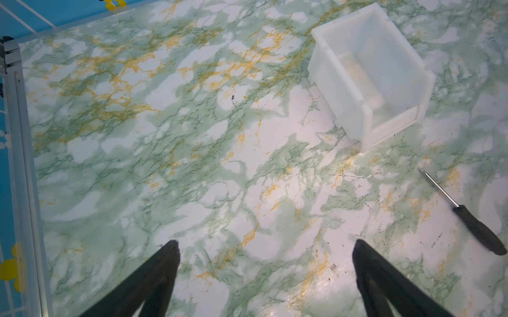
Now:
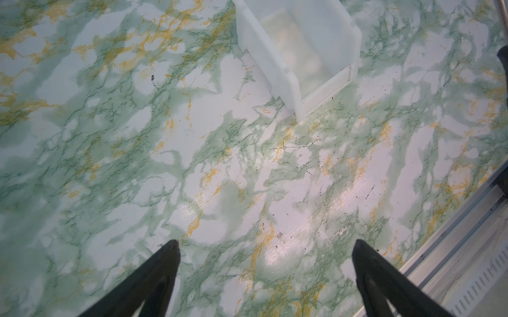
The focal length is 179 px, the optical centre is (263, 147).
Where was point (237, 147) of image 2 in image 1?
[298, 168]
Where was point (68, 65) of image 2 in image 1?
[171, 81]
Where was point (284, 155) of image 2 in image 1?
[343, 183]
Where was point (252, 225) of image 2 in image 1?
[305, 249]
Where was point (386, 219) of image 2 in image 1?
[458, 278]
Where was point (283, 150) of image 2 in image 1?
[342, 177]
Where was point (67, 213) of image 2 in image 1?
[146, 201]
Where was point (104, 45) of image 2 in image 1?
[200, 68]
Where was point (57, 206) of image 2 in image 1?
[140, 193]
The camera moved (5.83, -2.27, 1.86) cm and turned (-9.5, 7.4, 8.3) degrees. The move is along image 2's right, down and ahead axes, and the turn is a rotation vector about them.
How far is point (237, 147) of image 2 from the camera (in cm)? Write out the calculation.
Match in image 1: (298, 168)
Lens distortion: small
Corrected for the turn = (298, 168) rotated by (9.5, -7.4, -8.3) degrees = (275, 135)
Parallax in x = 275 - 237 = 38 px
Pixels from centre = 275 - 263 = 12 px
Depth = (focal length * move right - pixels from centre * move ahead) / parallax = (179 * 5.83 - 12 * 1.86) / 38 = (1043.57 - 22.32) / 38 = 1021.25 / 38 = 26.9 cm
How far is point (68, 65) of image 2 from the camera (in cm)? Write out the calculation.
Match in image 1: (171, 81)
Lens distortion: small, but non-square pixels can throw off triangulation
Estimated depth ≈ 25.0 cm
